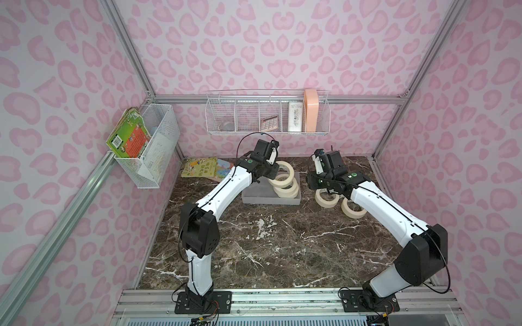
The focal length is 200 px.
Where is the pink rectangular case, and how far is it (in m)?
(311, 96), 0.831 m
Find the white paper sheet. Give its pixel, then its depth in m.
(158, 146), 0.878 m
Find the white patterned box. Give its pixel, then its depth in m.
(295, 109), 0.939 m
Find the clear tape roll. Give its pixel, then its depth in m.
(227, 124), 0.951 m
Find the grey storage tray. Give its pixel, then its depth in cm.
(261, 191), 106.5 cm
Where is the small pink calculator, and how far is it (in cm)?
(268, 124), 96.3 cm
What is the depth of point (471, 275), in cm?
70.2
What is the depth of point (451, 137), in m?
0.775
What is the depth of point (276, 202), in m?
1.016
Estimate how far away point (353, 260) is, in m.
0.850
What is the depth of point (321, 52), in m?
0.847
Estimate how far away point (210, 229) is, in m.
0.485
